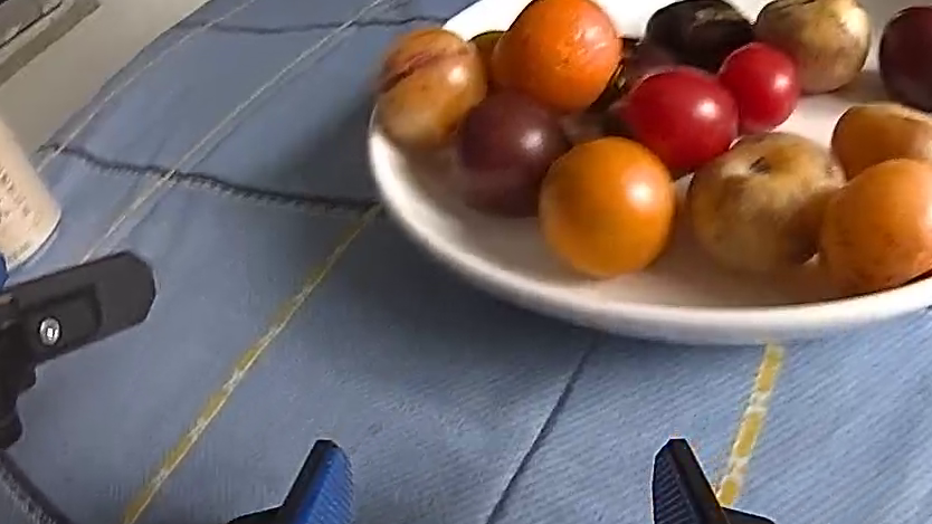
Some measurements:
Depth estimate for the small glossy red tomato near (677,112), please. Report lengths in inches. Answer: 7
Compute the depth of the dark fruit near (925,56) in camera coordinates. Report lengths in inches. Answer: 8
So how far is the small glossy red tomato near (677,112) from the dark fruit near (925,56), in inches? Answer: 4
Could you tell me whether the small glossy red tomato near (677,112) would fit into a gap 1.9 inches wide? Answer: yes
